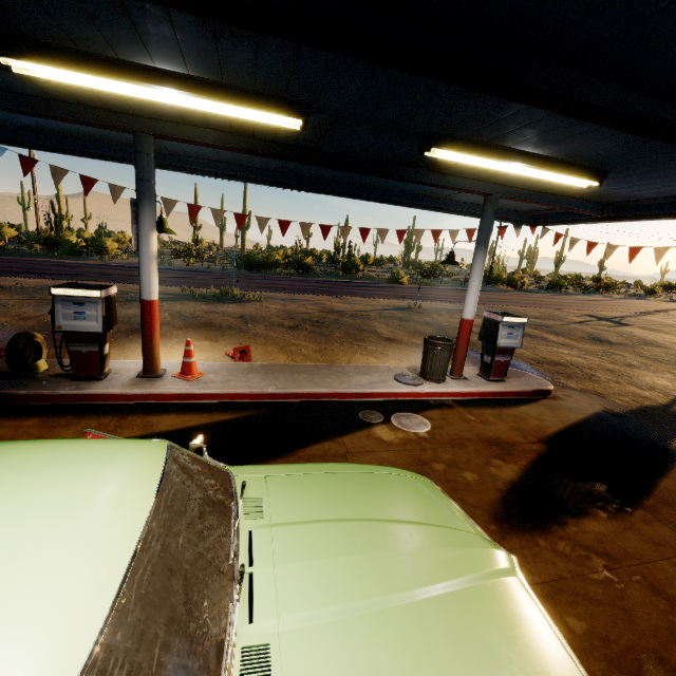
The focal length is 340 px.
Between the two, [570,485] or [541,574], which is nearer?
[541,574]

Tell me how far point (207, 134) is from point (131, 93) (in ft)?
5.44

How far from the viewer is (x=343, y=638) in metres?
1.55

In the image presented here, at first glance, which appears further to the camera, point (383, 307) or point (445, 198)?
point (383, 307)

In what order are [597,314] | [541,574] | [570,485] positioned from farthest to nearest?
[597,314]
[570,485]
[541,574]

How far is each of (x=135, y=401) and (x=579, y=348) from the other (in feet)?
46.2

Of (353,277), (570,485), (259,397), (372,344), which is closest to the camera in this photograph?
(570,485)

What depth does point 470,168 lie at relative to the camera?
19.0 feet

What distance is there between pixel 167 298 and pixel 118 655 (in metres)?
13.6

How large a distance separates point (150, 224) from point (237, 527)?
16.6 feet

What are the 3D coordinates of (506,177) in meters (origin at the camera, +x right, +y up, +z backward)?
(3.07, 2.91, -6.15)

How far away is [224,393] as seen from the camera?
227 inches

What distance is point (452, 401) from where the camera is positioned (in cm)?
685

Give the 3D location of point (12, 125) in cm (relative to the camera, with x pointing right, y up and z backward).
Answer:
(-601, 393, -624)

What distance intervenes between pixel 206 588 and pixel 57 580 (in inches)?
23.7

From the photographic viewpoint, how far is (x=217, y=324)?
10.3m

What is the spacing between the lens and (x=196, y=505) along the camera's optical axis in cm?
192

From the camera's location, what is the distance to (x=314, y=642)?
1.52 m

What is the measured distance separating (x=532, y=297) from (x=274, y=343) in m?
25.4

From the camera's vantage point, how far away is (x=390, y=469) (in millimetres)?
2938

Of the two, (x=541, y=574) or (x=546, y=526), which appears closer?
(x=541, y=574)

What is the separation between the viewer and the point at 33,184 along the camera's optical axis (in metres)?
24.5

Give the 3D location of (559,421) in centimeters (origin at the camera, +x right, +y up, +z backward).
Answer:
(423, -161, -646)
